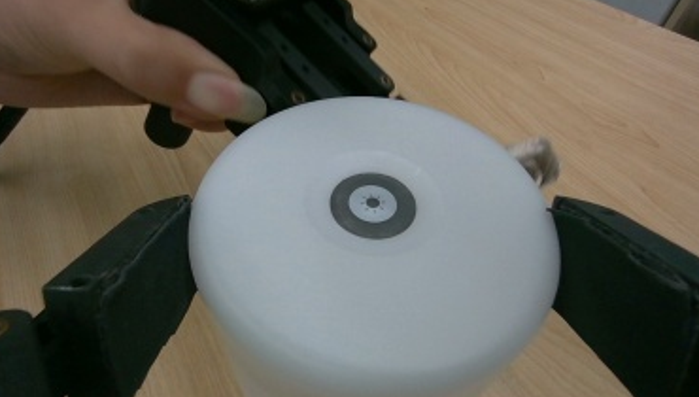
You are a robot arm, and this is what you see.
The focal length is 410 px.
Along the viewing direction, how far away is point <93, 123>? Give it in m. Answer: 0.289 m from the camera.
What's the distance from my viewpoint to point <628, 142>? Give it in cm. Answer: Somewhere near 30.0 cm.
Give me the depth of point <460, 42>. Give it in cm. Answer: The depth is 38.6 cm.
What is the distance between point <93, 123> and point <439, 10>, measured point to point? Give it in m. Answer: Approximately 0.346 m.
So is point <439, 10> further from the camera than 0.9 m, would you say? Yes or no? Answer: No
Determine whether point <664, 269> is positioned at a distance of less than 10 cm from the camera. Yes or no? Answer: Yes
